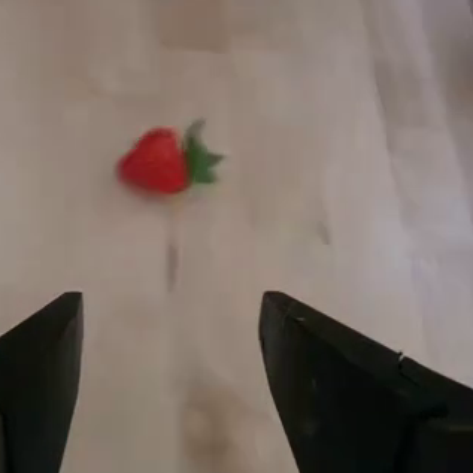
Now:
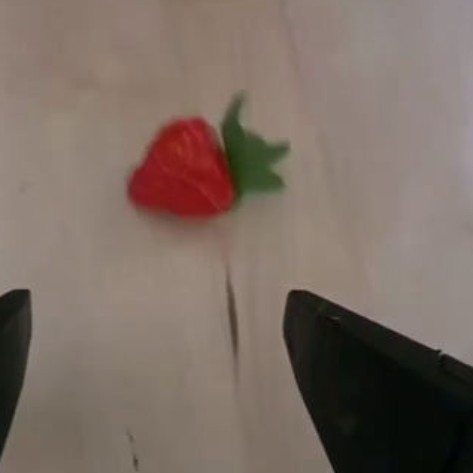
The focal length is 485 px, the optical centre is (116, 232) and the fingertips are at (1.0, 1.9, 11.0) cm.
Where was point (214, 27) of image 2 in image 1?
[185, 67]
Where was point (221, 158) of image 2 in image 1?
[182, 158]
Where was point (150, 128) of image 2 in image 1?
[137, 129]
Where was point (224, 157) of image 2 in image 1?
[184, 158]
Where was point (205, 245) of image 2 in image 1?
[161, 214]
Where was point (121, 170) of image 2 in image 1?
[113, 155]
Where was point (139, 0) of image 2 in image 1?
[137, 37]
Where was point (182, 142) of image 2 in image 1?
[160, 144]
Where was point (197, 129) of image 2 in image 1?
[170, 137]
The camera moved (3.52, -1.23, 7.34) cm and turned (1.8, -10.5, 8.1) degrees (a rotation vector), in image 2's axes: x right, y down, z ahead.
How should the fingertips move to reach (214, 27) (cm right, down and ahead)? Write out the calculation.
Same point in image 1: (185, 67)
Lens distortion: small
Corrected for the turn = (185, 67) rotated by (-1.8, 10.5, -8.1) degrees = (253, 63)
Disparity in x = 253 - 214 = 39 px
Pixels from centre = 253 - 116 = 137 px
Depth = (focal length · move right - pixels from centre · move ahead) / disparity = (485 · 3.52 - 137 · 7.34) / 39 = (1707.2 - 1005.58) / 39 = 701.62 / 39 = 18.0 cm
Right of the camera = (x - centre x) · depth / focal length = (214 - 116) · 18.0 / 485 = 3.6 cm
Down from the camera = (y - centre y) · depth / focal length = (27 - 232) · 18.0 / 485 = -7.6 cm
Offset = (right, down, depth) - fingertips = (3.6, -7.6, 18.0) - (1.0, 1.9, 11.0) = (2.6, -9.5, 7.0) cm
Between the fingers? no
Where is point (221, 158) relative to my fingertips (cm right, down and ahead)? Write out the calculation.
Same point in image 1: (182, 158)
Lens distortion: small
Corrected for the turn = (182, 158) rotated by (-1.8, 10.5, -8.1) degrees = (264, 156)
Disparity in x = 264 - 221 = 43 px
Pixels from centre = 264 - 116 = 148 px
Depth = (focal length · move right - pixels from centre · move ahead) / disparity = (485 · 3.52 - 148 · 7.34) / 43 = (1707.2 - 1086.32) / 43 = 620.88 / 43 = 14.4 cm
Right of the camera = (x - centre x) · depth / focal length = (221 - 116) · 14.4 / 485 = 3.1 cm
Down from the camera = (y - centre y) · depth / focal length = (158 - 232) · 14.4 / 485 = -2.2 cm
Offset = (right, down, depth) - fingertips = (3.1, -2.2, 14.4) - (1.0, 1.9, 11.0) = (2.1, -4.1, 3.4) cm
Between the fingers? no
